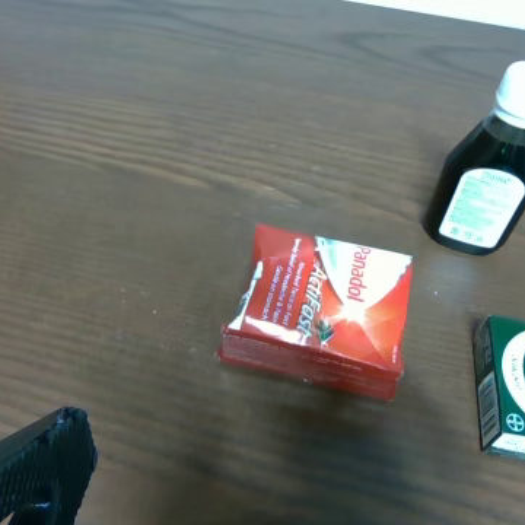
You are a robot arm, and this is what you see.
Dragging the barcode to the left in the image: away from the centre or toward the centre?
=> toward the centre
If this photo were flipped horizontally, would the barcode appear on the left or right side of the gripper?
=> left
